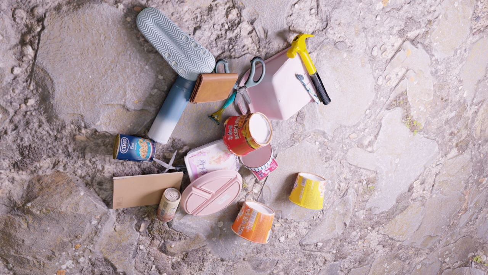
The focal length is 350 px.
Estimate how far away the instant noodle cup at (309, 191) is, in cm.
135.9
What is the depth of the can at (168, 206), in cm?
114.8
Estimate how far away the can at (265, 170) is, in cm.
126.0
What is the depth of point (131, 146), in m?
0.997
